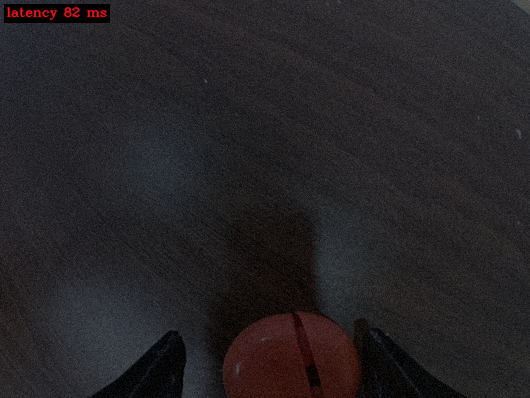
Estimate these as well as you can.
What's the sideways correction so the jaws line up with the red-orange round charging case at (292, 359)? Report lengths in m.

In the left-right direction, the red-orange round charging case at (292, 359) is displaced from the claw by 0.006 m right.

